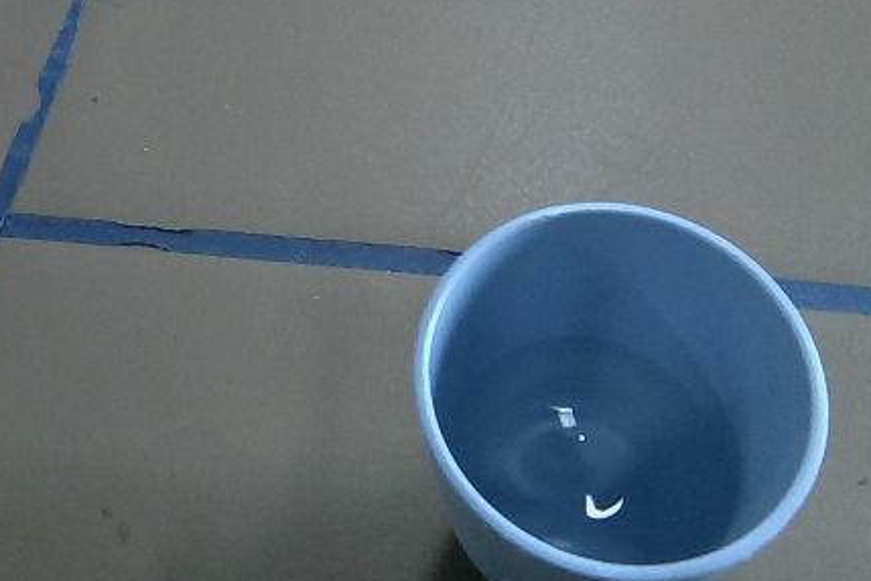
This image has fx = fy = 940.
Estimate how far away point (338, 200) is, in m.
0.332
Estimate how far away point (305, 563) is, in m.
0.268
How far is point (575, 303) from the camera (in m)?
0.229
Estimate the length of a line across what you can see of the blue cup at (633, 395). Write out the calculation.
Actual size ≈ 7.7 cm
Edge pixels: (435, 461), (809, 337)
Size in pixels = √((809 - 435)² + (461 - 337)²) = 394 px
